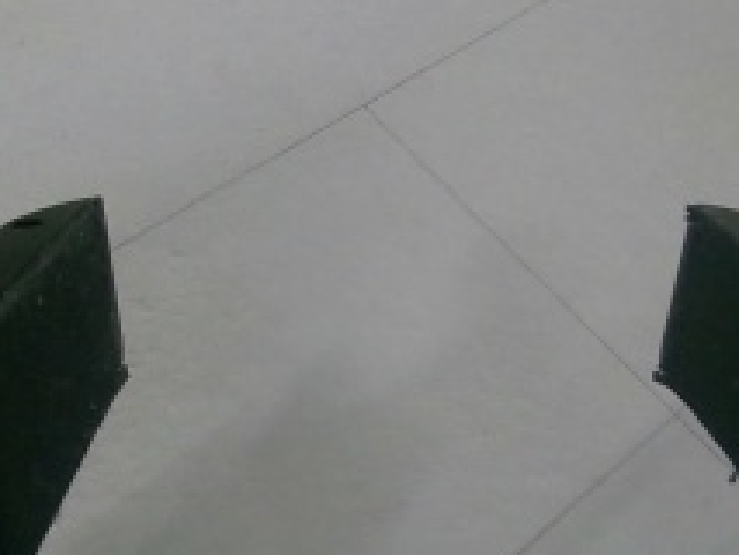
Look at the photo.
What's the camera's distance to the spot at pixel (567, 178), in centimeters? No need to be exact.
~15 cm

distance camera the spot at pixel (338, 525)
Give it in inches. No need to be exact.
~5 in

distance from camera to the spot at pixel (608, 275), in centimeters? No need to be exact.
~14 cm

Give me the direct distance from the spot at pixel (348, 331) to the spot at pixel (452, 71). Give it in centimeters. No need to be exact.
~7 cm

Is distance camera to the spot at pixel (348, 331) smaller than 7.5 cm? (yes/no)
No

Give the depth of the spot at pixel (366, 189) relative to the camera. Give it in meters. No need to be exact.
~0.15 m

